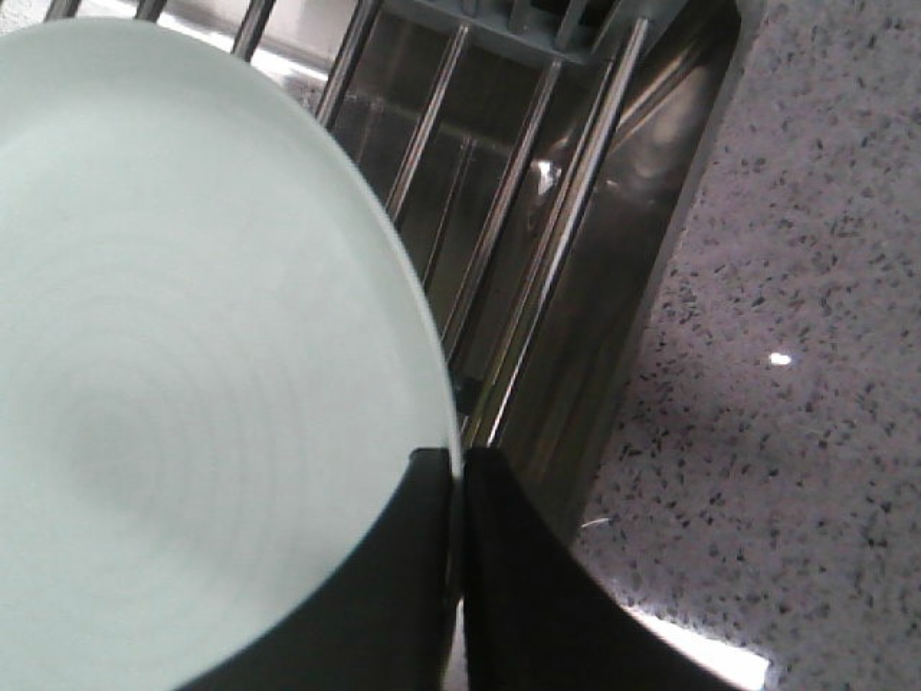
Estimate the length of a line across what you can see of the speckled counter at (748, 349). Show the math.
Physical size ≈ 15.5 cm
Endpoints: (748, 51), (748, 648)
Size in pixels = 648 - 51 = 597 px
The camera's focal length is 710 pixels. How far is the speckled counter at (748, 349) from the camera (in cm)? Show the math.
Distance = focal length × physical size / size in pixels = 710 × 15.5 / 597 = 18.4 cm
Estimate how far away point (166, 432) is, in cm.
15.4
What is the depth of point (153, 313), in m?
0.154
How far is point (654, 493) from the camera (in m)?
0.181
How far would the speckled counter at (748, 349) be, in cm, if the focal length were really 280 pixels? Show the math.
Distance = focal length × physical size / size in pixels = 280 × 15.5 / 597 = 7.3 cm
